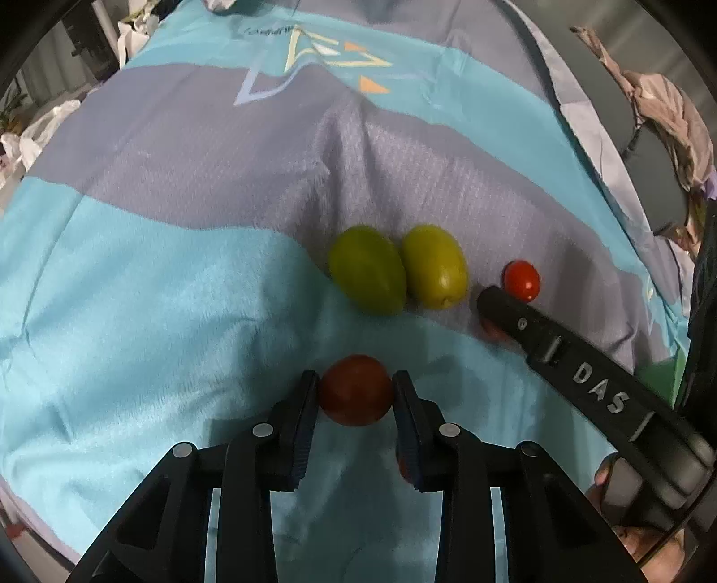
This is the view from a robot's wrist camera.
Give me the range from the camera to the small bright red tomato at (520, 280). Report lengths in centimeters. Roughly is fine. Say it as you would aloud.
fifteen centimetres

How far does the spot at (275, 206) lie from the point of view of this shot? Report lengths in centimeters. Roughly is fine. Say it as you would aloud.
eleven centimetres

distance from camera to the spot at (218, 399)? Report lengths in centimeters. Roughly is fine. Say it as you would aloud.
nine centimetres

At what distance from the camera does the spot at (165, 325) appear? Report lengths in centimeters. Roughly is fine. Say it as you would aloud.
ten centimetres

